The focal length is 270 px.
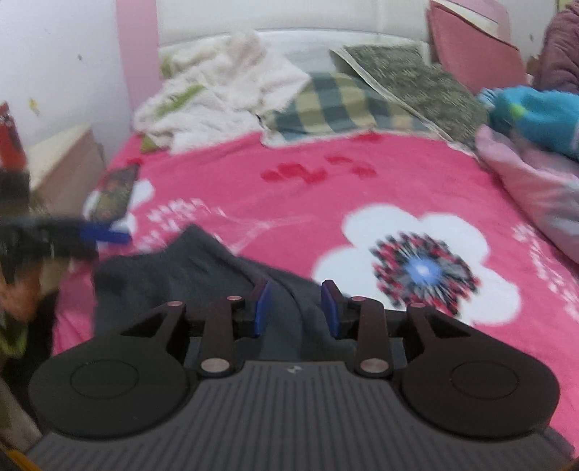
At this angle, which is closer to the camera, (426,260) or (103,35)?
(426,260)

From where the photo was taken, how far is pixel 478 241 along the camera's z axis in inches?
12.76

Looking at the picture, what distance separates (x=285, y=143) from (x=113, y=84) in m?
0.660

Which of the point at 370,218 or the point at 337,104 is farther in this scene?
the point at 337,104

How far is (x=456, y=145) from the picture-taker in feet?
1.782

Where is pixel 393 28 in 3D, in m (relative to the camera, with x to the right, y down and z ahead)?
(0.315, -0.628, 0.657)

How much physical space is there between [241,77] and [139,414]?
0.654 metres

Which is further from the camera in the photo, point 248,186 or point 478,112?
point 478,112

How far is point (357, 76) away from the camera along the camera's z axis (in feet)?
2.154

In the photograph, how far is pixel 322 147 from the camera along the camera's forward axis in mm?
520

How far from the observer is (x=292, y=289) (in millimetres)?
239

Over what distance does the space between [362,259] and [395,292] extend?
0.191ft

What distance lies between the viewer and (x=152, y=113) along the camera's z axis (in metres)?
0.536

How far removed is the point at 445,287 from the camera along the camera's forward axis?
0.278m

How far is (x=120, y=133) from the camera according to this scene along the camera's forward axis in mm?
753

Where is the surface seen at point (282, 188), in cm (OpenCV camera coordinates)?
(-2.1, -5.5, 41.9)

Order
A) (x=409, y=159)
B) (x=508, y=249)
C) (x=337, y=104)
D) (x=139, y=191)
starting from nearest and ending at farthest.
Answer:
(x=508, y=249)
(x=139, y=191)
(x=409, y=159)
(x=337, y=104)

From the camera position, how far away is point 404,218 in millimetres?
369

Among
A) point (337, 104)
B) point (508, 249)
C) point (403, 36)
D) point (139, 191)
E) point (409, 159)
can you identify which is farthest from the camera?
point (403, 36)

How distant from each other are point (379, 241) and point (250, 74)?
1.614 feet

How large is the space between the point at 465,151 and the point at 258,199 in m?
0.485

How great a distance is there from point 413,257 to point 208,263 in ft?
0.807

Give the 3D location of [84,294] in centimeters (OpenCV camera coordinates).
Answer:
(-27.3, 9.2, 25.9)
